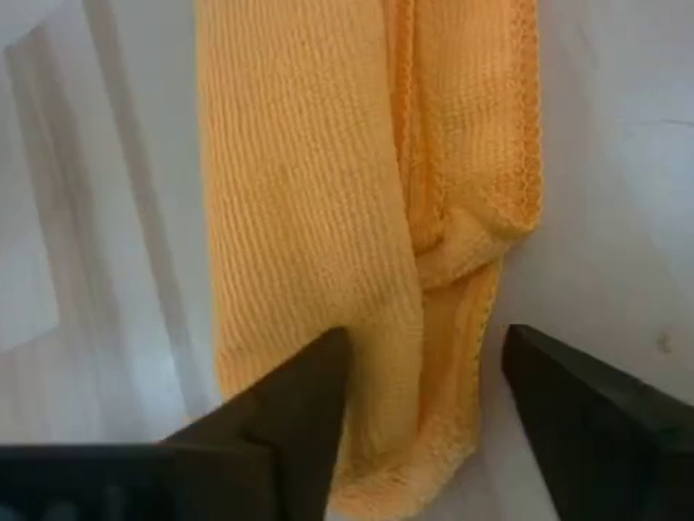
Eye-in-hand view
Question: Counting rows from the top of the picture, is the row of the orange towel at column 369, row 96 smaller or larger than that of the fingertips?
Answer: smaller

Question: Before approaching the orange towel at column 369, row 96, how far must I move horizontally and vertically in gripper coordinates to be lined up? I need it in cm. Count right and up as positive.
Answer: -1.4, 5.4

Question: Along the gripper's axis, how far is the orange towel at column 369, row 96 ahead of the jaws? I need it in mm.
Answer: 12

